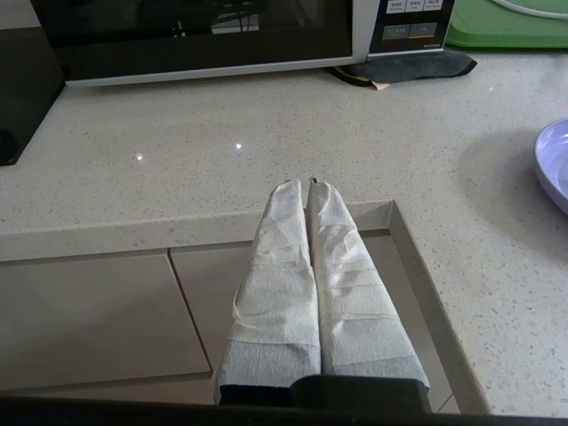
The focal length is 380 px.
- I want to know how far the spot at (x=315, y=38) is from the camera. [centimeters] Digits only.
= 44.9
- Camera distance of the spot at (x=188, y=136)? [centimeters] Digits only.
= 41.8
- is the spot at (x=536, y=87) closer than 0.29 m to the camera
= No
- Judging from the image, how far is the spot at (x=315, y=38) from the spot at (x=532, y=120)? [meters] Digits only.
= 0.253
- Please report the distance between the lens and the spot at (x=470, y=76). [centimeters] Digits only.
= 48.6
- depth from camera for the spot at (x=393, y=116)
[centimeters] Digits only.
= 43.0
